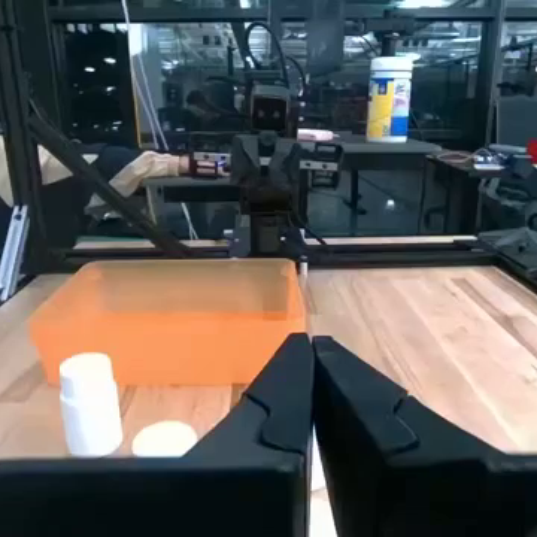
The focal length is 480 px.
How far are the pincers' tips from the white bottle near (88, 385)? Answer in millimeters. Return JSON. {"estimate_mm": 275}
